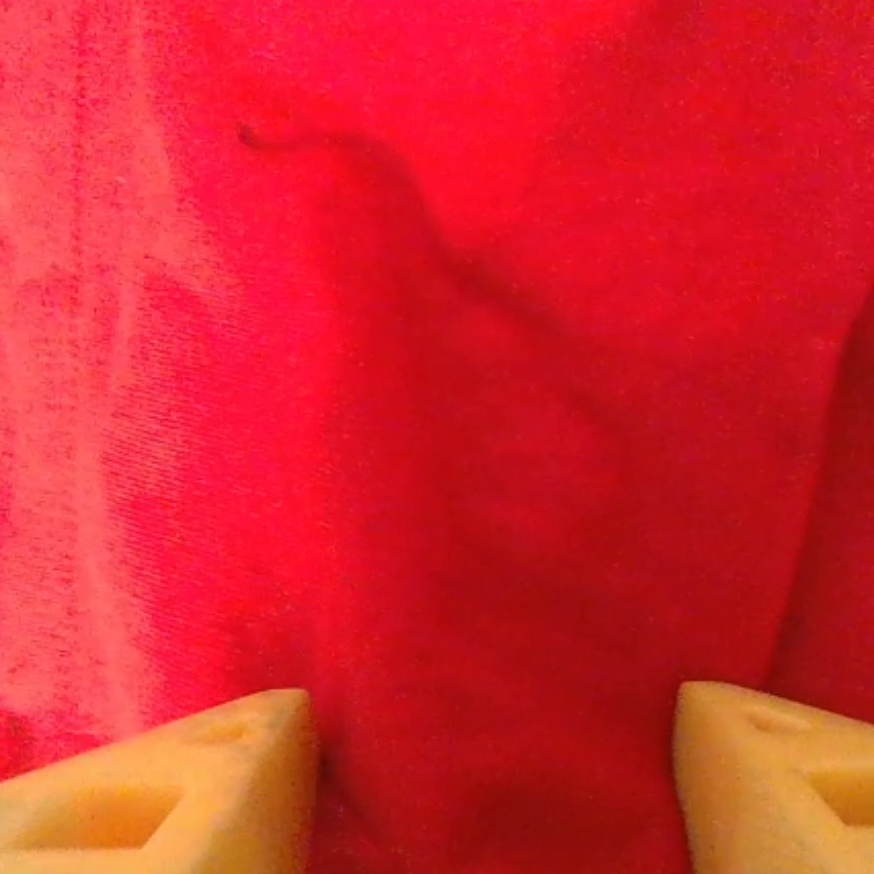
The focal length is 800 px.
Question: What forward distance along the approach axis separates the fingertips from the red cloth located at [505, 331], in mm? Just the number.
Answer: 35

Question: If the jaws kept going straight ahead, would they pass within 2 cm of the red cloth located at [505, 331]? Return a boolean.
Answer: False

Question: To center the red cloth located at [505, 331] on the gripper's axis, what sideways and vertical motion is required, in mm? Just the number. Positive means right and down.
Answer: (2, -36)

